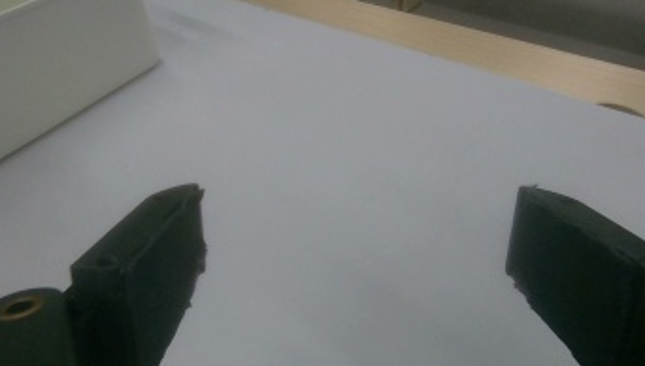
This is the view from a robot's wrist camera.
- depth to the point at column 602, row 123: 0.291 meters.
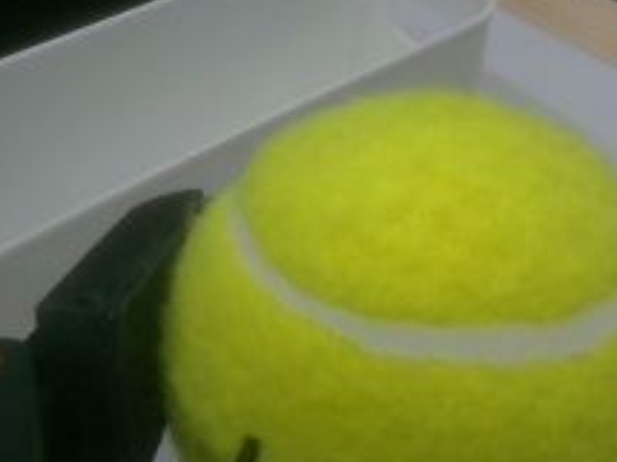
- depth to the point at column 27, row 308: 0.182 meters.
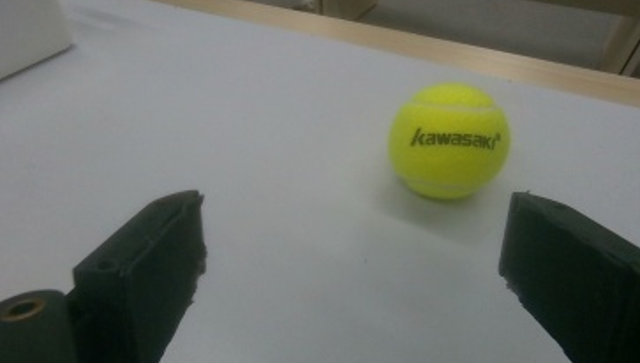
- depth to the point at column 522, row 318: 0.186 meters.
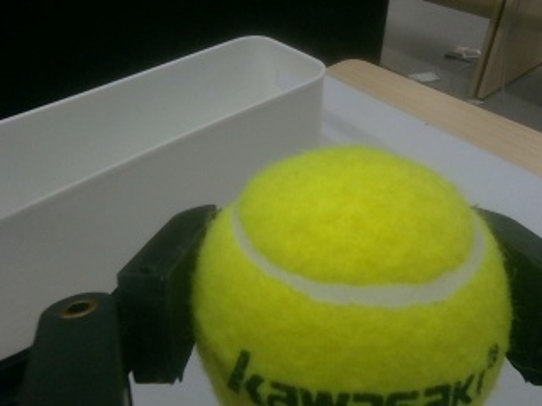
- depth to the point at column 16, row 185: 0.256 meters.
